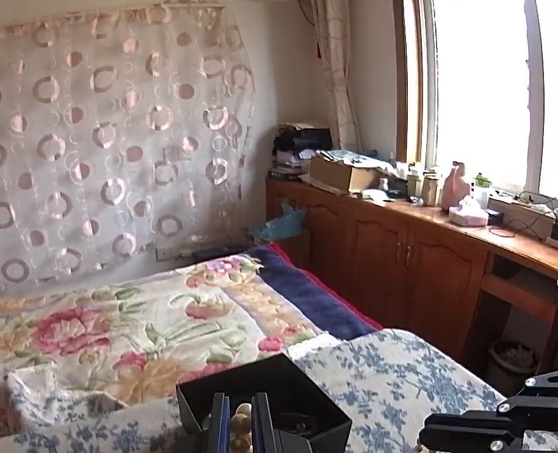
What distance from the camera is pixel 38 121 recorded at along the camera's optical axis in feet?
5.319

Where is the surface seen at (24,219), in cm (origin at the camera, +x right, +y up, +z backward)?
(-133.1, 10.5, -167.4)

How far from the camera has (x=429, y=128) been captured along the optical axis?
2001 mm

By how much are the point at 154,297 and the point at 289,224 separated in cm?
98.4

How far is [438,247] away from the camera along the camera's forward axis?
143.5 centimetres

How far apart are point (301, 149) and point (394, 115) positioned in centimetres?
59.3

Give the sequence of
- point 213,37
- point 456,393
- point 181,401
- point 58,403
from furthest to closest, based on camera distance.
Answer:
point 213,37, point 58,403, point 456,393, point 181,401

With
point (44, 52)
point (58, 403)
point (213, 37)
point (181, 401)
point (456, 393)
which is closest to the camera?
point (181, 401)

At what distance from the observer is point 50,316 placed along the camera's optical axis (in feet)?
3.564

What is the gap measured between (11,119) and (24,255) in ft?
2.472

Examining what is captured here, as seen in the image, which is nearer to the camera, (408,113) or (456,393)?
(456,393)

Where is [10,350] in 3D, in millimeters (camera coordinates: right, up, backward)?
(-817, -337, -884)

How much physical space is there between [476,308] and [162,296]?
3.900 ft

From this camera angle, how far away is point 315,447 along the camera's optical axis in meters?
0.279

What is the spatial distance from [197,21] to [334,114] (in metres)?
0.989

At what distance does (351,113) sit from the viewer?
2.227m

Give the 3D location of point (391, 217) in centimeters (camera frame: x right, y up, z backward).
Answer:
(50.2, 5.3, -164.5)

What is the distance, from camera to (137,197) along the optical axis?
2022mm

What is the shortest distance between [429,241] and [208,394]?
1323 millimetres

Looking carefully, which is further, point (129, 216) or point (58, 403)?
point (129, 216)

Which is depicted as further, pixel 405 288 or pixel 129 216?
pixel 129 216

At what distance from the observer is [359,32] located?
2.090 metres

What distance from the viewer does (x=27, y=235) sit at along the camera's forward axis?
5.564ft
